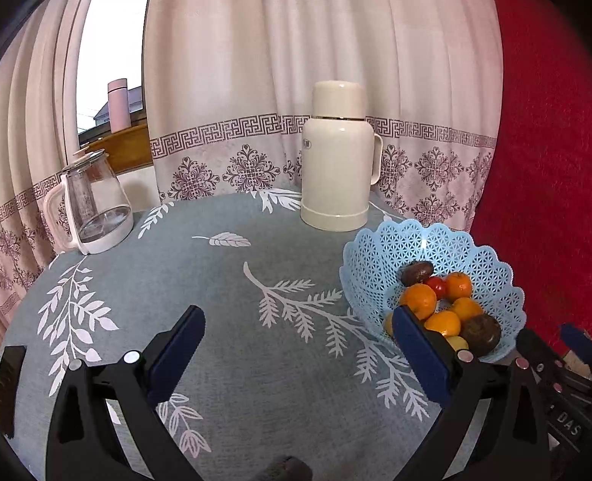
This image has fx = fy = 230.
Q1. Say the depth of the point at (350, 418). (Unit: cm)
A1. 13.8 centimetres

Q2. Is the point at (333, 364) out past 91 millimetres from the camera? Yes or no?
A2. yes

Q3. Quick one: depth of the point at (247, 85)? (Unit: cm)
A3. 45.4 centimetres

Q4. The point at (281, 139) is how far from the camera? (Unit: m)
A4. 0.532 metres

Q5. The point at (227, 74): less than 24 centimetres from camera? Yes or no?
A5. no

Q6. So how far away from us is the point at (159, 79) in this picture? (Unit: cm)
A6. 36.9 centimetres

